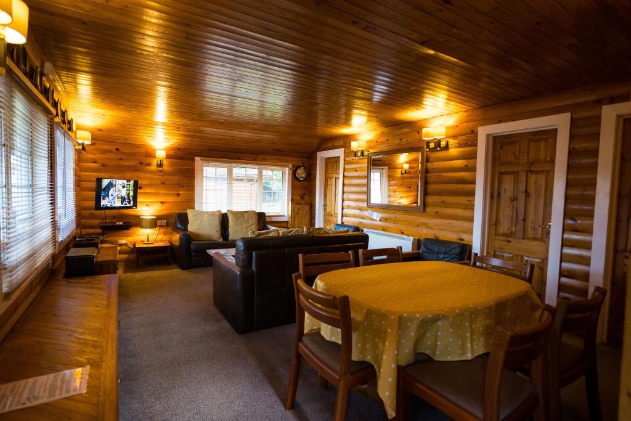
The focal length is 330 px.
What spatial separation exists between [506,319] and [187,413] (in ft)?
6.45

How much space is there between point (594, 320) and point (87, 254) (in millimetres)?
3522

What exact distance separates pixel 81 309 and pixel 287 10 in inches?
88.5

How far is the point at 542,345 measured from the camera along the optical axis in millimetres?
1378

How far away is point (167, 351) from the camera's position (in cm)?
277

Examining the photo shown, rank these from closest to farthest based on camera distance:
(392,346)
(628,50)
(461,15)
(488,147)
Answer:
(392,346), (461,15), (628,50), (488,147)

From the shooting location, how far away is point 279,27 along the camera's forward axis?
2199mm

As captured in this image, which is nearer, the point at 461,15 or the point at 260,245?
the point at 461,15

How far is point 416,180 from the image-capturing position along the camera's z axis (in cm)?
494

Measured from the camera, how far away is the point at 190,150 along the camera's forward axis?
659 centimetres

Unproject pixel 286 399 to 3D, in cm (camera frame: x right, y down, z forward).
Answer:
(-18, 121, 213)

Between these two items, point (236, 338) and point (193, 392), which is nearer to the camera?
point (193, 392)

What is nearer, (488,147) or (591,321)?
(591,321)

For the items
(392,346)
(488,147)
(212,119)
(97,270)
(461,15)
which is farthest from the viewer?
(212,119)

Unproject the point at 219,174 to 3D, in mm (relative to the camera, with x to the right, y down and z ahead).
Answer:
(-2009, -749, 6973)

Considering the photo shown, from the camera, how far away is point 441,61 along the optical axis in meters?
2.73

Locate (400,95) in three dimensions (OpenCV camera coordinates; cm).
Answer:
(96, -129, 374)

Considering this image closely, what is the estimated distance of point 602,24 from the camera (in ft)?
6.93

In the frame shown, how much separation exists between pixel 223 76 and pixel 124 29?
1015mm

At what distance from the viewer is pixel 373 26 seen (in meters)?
2.17

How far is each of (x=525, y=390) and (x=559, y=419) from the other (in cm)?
41

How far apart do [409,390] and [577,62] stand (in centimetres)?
287

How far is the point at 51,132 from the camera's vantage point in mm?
2779
